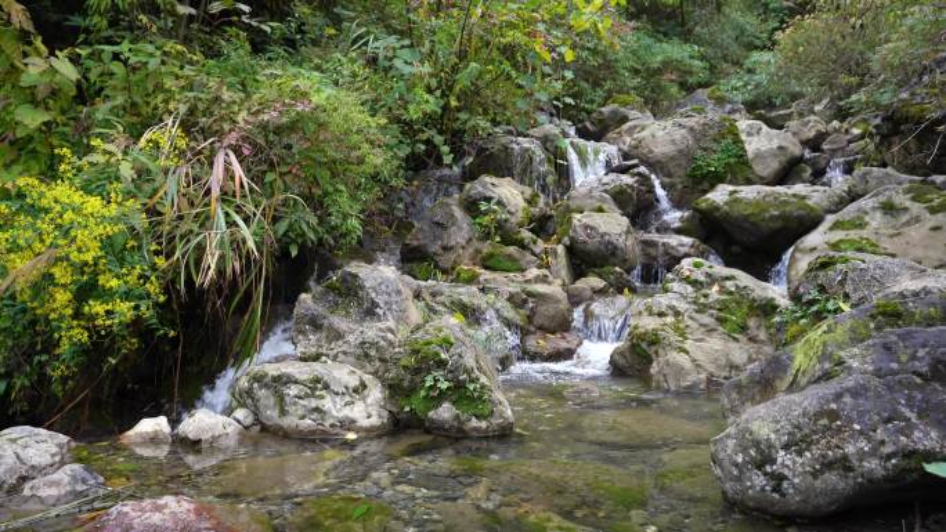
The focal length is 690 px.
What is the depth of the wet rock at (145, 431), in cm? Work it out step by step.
Endpoints: (119, 436), (172, 434)
True size ≈ 36.0 cm
Size in the image = √((172 - 119)² + (436 - 434)²) = 53 px
Distance = focal length · true size / size in the image = 690 · 36.0 / 53 = 468.7 cm
